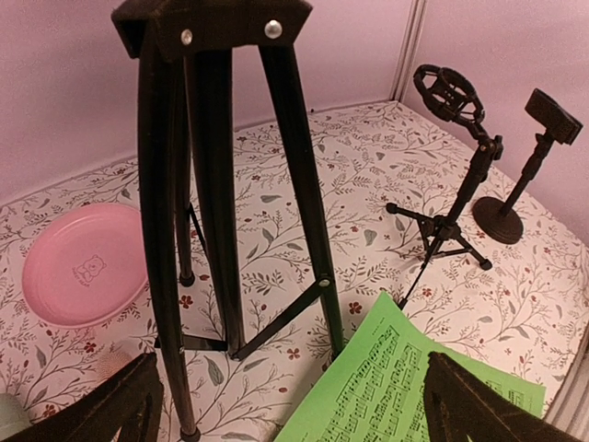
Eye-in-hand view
how much further does the gripper need to advance to be level with the green paper music sheet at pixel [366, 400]
Round it.
Answer: 11 centimeters.
Is the small microphone tripod at pixel [451, 96] inside 80 centimeters of the manipulator's finger tips? (yes/no)
Answer: Yes.
Gripper-frame vertical error to the thin tripod leg at pixel [279, 60]? Round it.
Answer: 9 centimeters up.
What's the left-right and up-down distance between where the gripper is pointing and the green paper music sheet? Round it.
Answer: 7 centimeters to the right; 20 centimeters down.
how far do I still have to push forward to be even with the thin tripod leg at pixel [279, 60]
Round it.
Answer: 6 centimeters.
Is the tool tip left of the pink plate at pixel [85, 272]? (yes/no)
Answer: No.
How much reach is still needed along the approach axis to get level with the pink plate? Round it.
Answer: 21 centimeters.
